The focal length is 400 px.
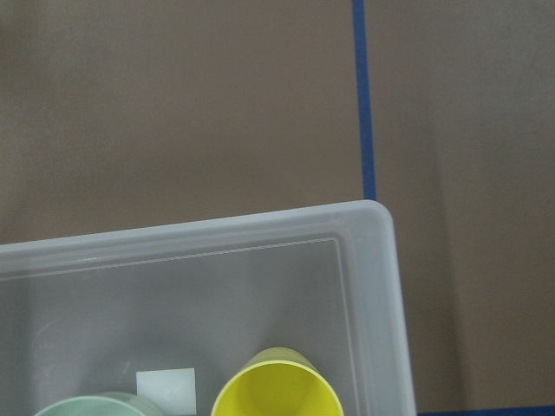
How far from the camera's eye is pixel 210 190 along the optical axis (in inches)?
12.76

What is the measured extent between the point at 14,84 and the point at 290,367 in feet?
1.057

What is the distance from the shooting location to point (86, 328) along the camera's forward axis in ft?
1.022

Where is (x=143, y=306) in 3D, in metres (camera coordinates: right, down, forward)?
(-0.104, 0.075, 0.313)

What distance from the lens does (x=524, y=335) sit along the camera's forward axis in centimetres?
31.0

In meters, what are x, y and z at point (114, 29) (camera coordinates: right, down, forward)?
(-0.138, -0.153, 0.340)

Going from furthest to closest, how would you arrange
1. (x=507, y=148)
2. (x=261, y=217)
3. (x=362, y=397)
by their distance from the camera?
(x=507, y=148)
(x=362, y=397)
(x=261, y=217)

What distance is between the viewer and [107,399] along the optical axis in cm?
26.3

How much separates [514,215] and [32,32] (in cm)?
42.7

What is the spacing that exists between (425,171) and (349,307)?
12.4cm

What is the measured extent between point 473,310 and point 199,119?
0.266 metres

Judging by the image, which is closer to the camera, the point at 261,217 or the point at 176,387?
the point at 261,217

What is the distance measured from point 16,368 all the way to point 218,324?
159 millimetres

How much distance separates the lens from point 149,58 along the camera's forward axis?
337 millimetres

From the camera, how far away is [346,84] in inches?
13.12

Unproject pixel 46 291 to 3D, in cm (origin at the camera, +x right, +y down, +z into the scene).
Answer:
(-18.1, 6.4, 31.5)

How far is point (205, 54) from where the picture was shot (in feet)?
1.106

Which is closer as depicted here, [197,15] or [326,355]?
[326,355]

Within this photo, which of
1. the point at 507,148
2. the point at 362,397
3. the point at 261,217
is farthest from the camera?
the point at 507,148

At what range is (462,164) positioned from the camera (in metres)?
0.325

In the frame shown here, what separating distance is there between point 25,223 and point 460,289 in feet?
1.140

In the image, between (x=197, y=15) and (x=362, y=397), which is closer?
(x=362, y=397)

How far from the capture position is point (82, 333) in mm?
311
